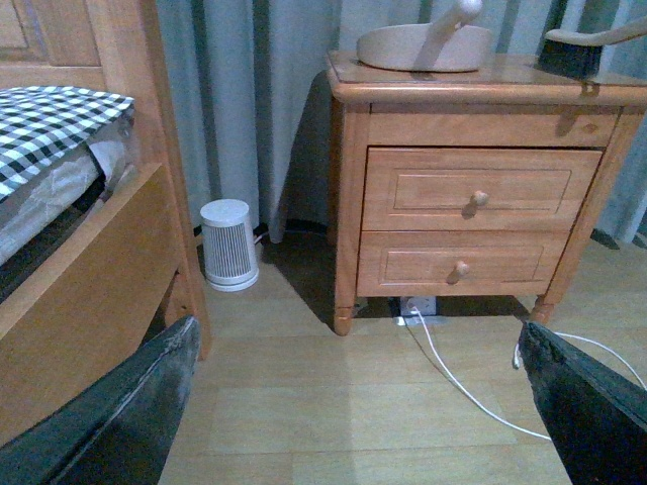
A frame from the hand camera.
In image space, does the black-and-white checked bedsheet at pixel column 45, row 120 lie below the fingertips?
No.
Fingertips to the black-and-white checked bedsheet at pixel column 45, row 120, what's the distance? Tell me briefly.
Roughly 422 millimetres.
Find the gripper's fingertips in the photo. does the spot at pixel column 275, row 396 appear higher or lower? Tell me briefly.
In the photo, the spot at pixel column 275, row 396 appears lower than the gripper's fingertips.
